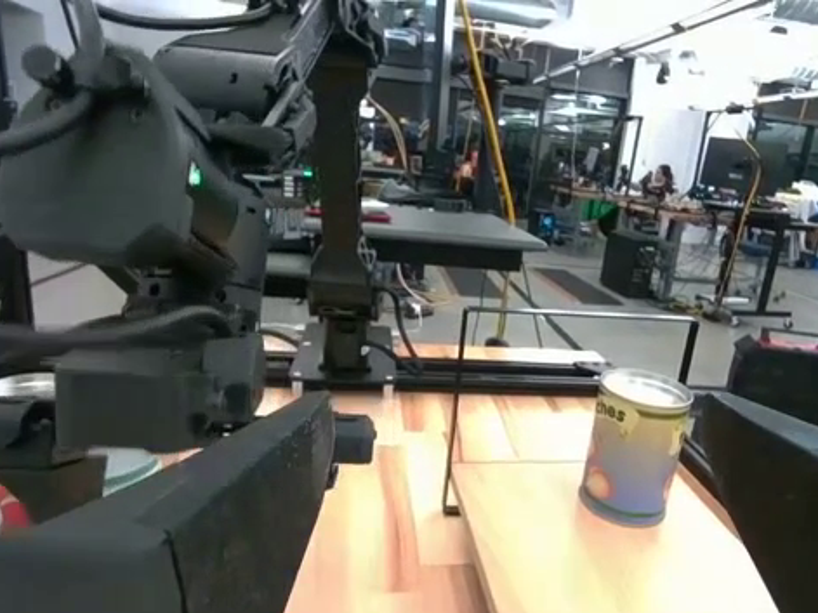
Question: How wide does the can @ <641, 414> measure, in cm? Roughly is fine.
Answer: 6 centimeters.

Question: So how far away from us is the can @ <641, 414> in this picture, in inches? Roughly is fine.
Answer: 15 inches.

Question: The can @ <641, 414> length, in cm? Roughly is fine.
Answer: 11 centimeters.

